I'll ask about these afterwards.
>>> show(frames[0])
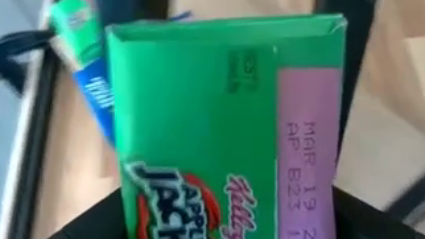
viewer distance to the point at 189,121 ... 3in
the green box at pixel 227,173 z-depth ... 3in
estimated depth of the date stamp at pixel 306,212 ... 3in
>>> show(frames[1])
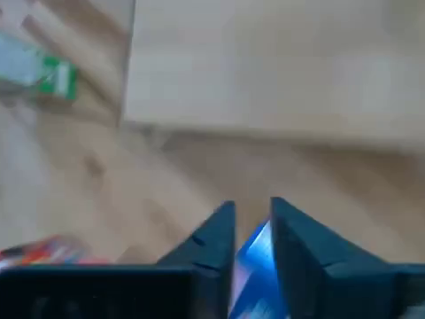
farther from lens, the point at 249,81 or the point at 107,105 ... The point at 107,105
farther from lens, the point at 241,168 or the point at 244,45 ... The point at 241,168
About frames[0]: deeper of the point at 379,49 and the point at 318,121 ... The point at 379,49
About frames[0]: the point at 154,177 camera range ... 3in
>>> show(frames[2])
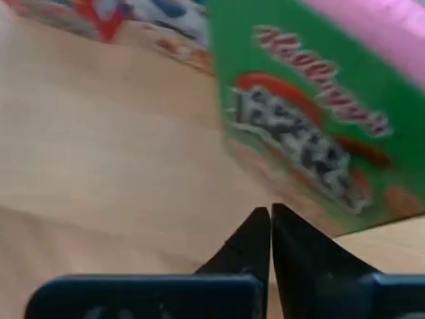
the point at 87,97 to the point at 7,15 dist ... 3in
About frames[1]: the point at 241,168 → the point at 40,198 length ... 11in
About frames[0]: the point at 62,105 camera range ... 20in
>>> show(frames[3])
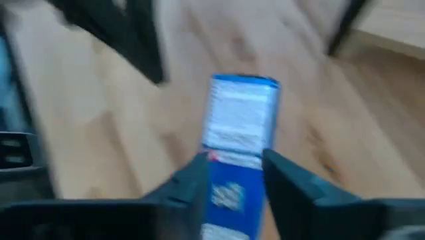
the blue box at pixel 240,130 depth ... 5in
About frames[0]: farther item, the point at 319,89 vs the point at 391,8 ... The point at 391,8
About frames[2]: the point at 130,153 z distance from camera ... 7in
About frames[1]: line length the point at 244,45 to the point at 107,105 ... 7in
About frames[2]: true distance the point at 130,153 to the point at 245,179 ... 3in
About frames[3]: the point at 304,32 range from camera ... 8in
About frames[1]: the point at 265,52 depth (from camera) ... 10in
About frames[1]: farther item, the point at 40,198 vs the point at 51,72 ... The point at 40,198
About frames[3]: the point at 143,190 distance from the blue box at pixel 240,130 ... 5in
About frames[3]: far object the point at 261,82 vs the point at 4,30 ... The point at 4,30
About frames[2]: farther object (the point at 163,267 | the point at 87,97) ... The point at 87,97
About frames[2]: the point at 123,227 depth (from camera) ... 6in
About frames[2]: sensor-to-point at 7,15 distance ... 9in
